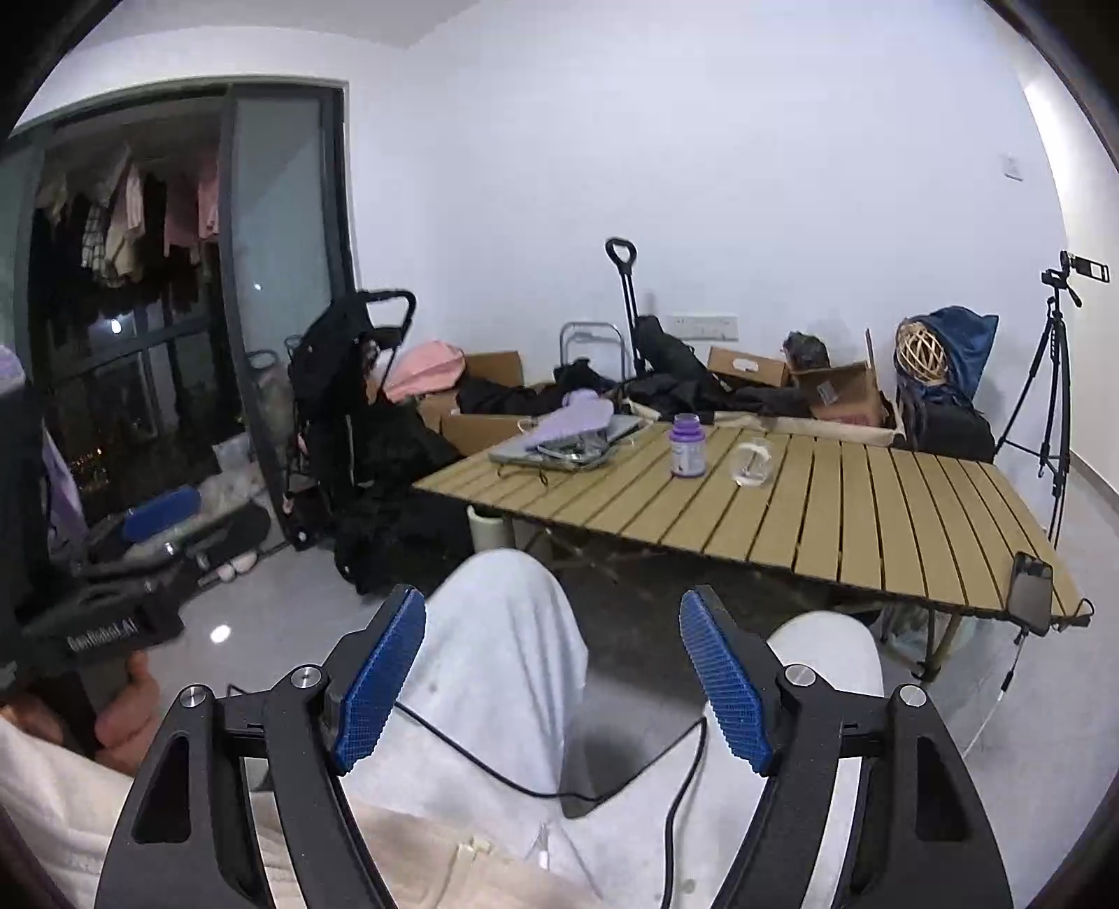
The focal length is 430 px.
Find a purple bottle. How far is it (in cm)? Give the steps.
Pixel: (686, 446)
Opposite edges: (687, 413), (689, 477)
Apparent span = √((689 - 687)² + (477 - 413)²) = 64 px
True span ≈ 10.8 cm
Depth = focal length × true span / apparent span = 430 × 10.8 / 64 = 72.6 cm
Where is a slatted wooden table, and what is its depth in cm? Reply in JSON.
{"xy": [805, 518], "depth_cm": 51.4}
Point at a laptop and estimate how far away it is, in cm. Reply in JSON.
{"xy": [553, 452], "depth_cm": 80.9}
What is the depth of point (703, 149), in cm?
109.5
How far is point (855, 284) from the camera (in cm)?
101.0
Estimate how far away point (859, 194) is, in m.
0.875
